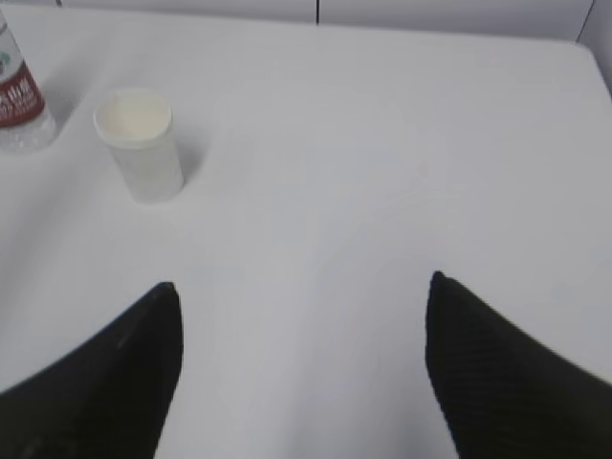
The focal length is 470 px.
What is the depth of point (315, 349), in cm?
37.5
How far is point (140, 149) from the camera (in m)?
0.410
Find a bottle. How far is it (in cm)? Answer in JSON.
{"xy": [26, 119], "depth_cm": 47.2}
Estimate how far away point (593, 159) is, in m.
0.521
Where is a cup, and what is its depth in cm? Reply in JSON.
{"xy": [132, 121], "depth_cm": 44.6}
